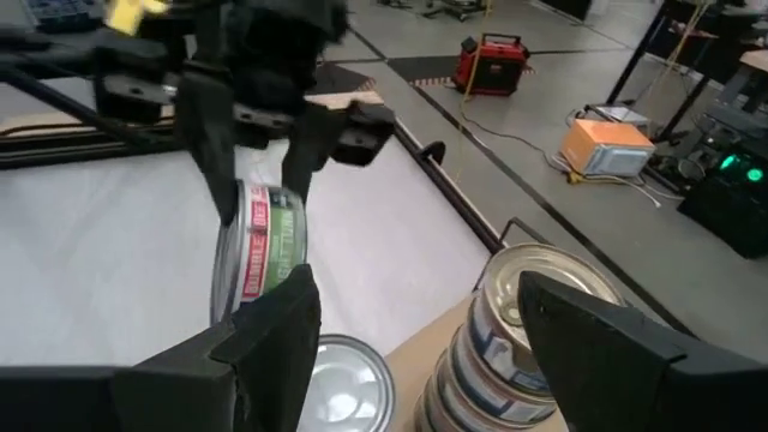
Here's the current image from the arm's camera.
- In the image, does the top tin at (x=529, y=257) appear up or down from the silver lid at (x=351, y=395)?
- up
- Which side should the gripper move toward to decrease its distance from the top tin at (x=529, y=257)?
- right
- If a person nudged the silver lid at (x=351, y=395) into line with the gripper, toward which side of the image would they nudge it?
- right
